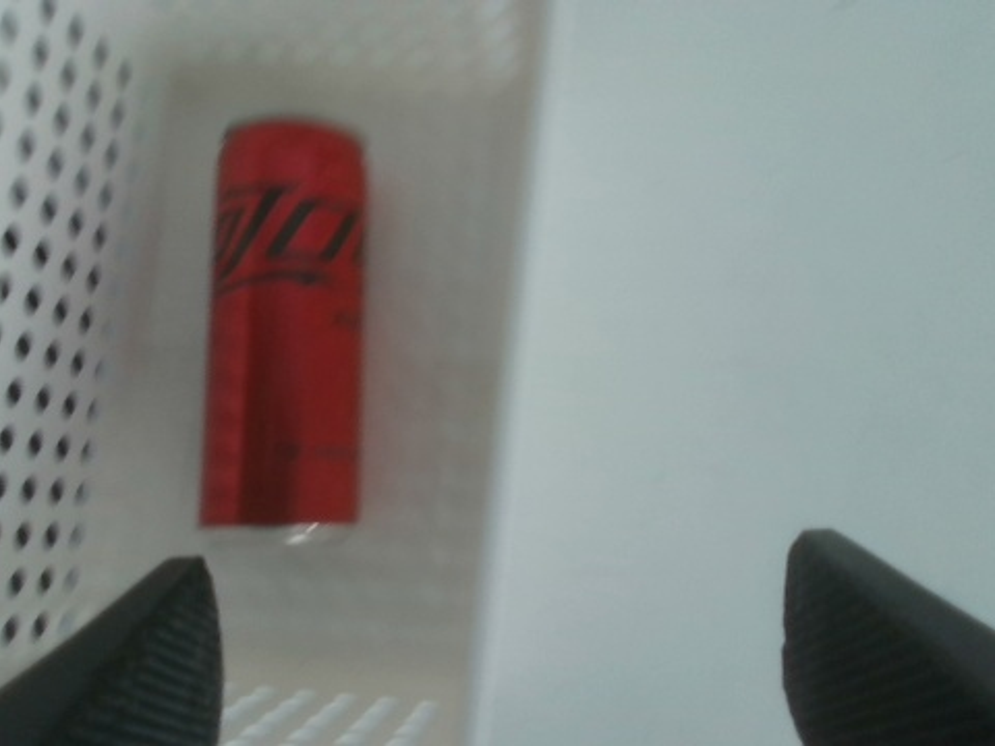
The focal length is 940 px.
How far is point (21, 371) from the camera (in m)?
0.298
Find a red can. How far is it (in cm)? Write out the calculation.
Pixel: (287, 322)
Edge pixels: (279, 525), (293, 119)
Size in pixels = √((293 − 279)² + (525 − 119)²) = 406 px
Actual size ≈ 13.5 cm
Depth = focal length × actual size ÷ size in pixels = 940 × 13.5 ÷ 406 = 31.3 cm
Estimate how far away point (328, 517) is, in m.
0.312
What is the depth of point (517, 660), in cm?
33.9
